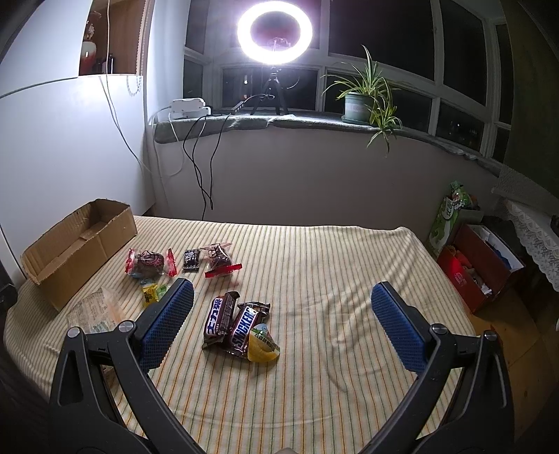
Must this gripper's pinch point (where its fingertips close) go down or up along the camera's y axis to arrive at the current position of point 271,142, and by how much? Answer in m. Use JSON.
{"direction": "up", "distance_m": 0.283}

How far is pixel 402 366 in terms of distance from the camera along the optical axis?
0.176 metres

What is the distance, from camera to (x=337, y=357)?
0.198m

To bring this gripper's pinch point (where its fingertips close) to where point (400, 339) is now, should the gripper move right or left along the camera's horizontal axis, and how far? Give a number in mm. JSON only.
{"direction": "right", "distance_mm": 49}

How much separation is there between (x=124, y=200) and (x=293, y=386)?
0.721m

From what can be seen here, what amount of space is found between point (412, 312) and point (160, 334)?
103 mm

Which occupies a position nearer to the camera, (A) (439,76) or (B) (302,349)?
(B) (302,349)

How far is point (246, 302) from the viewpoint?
0.270 meters

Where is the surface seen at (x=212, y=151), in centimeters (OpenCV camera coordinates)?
(-22.6, -23.0, 66.3)

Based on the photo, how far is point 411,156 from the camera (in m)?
0.633

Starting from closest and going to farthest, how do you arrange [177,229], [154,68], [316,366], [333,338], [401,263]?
1. [316,366]
2. [333,338]
3. [401,263]
4. [177,229]
5. [154,68]

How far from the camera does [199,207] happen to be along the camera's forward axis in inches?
30.47

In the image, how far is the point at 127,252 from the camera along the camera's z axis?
32.7 centimetres

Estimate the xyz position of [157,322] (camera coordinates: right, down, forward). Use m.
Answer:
(-0.048, 0.040, 0.067)

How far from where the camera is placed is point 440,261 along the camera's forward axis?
709 millimetres

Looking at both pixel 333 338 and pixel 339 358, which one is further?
pixel 333 338

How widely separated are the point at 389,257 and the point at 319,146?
1.397ft

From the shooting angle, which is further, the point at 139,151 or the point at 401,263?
the point at 139,151

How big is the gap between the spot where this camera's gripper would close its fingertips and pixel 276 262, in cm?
21.2

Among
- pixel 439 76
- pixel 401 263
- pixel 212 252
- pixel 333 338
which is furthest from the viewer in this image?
pixel 439 76

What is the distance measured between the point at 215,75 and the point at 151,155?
83.6cm

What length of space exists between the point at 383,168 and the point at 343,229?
1.267 ft

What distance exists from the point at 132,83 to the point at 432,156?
42.76 inches

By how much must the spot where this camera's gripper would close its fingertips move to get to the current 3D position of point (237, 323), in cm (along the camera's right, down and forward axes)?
(-5.0, 7.9, 9.1)

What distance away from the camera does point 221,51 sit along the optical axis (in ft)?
3.379

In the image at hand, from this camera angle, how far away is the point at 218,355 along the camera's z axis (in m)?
0.196

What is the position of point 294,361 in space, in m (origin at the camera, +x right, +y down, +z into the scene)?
(0.015, 0.150, 0.195)
